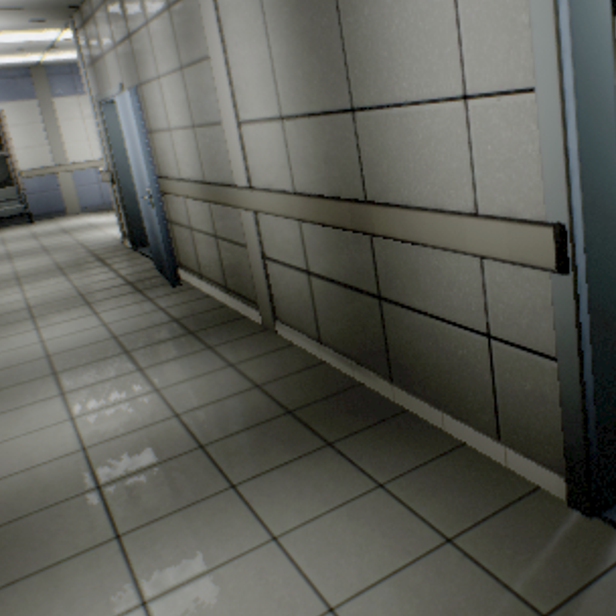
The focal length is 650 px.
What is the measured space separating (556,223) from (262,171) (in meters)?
2.82

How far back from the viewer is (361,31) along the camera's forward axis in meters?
2.95

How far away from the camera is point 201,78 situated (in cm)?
520

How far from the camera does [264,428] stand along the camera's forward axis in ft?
12.1

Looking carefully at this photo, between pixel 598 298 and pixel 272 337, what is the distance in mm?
3231

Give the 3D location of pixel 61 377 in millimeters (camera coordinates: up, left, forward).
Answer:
(-475, 1698, 5110)

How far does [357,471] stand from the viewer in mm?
3068

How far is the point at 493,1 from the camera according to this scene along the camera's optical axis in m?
2.12

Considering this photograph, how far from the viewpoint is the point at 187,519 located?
301 centimetres

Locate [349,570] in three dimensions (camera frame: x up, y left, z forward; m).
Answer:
(-0.95, -0.17, 2.45)

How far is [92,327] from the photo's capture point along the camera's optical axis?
20.6 ft

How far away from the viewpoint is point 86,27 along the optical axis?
8.84m

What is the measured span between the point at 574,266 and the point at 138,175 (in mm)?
6230

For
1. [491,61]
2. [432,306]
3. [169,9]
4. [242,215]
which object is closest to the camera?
[491,61]

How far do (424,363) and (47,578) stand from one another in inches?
71.1

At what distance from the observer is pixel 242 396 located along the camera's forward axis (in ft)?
13.6

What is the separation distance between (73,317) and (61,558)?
410cm

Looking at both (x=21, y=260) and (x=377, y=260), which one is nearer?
(x=377, y=260)

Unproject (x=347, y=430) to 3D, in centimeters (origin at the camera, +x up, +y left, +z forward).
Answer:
(-63, -23, 346)

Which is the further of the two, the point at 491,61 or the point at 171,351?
the point at 171,351

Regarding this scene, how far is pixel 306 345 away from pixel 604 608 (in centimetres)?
291

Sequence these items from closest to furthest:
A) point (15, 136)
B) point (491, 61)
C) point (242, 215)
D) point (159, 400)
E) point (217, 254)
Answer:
point (491, 61)
point (159, 400)
point (242, 215)
point (217, 254)
point (15, 136)

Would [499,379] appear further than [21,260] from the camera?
No
